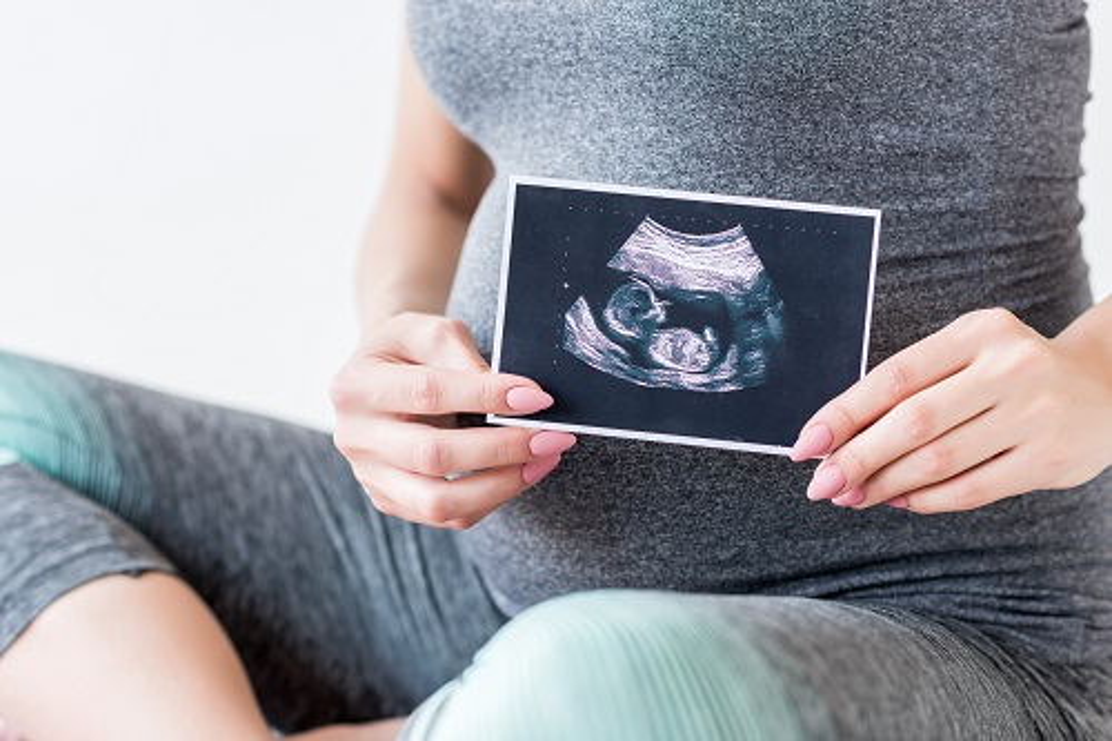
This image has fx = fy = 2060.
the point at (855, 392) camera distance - 0.78 meters
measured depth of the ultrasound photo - 0.82 meters
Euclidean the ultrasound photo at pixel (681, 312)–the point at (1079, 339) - 0.16 meters
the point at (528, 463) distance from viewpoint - 0.84 meters
